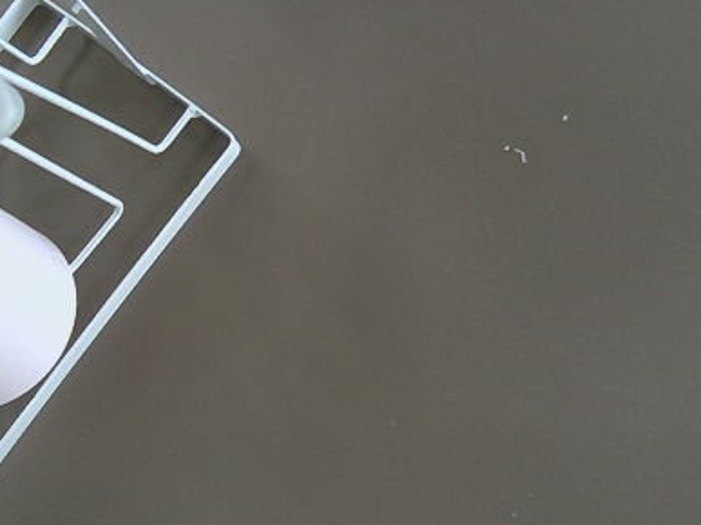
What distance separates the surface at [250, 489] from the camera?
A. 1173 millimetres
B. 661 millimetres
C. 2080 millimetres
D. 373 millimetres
D. 373 millimetres
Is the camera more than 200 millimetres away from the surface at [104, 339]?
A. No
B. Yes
B. Yes
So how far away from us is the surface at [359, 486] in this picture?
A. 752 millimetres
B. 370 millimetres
B. 370 millimetres
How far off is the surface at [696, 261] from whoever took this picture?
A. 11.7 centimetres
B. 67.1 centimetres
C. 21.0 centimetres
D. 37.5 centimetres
D. 37.5 centimetres
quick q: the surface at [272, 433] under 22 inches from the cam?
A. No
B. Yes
B. Yes
